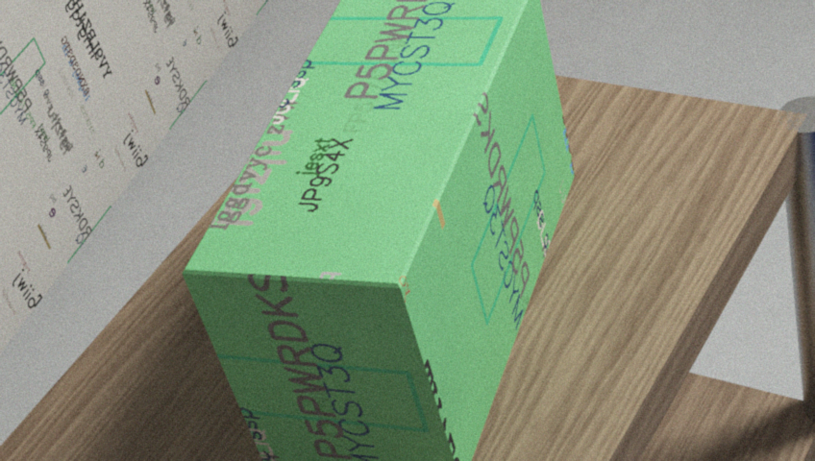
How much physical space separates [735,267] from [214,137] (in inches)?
45.56

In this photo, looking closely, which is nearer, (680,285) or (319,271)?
(319,271)

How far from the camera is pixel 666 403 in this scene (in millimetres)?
447

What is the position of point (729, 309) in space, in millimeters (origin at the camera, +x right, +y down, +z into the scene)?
(256, 63, 1256)

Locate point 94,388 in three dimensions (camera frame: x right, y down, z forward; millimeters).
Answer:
(-96, 48, 485)

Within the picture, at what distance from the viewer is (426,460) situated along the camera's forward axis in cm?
41.9

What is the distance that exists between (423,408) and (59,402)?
136mm

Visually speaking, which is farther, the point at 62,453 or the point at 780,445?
the point at 780,445

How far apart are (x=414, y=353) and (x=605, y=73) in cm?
116.5

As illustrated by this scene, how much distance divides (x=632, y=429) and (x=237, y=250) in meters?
0.119

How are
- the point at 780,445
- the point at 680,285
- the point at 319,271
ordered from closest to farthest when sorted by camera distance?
the point at 319,271 < the point at 680,285 < the point at 780,445

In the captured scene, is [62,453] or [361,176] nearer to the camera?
[361,176]

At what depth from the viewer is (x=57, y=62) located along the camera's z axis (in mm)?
1444

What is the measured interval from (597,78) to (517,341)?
1.089 m

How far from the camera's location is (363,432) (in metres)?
0.420

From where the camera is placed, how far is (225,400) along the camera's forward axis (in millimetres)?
468

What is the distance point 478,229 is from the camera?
424 millimetres

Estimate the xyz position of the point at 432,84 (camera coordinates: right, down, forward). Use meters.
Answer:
(0.007, -0.040, 0.432)

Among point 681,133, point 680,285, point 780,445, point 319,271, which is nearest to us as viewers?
point 319,271

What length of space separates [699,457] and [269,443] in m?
0.216

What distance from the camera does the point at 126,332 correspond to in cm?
50.1

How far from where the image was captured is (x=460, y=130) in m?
0.414

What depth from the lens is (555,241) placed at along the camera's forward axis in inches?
19.21
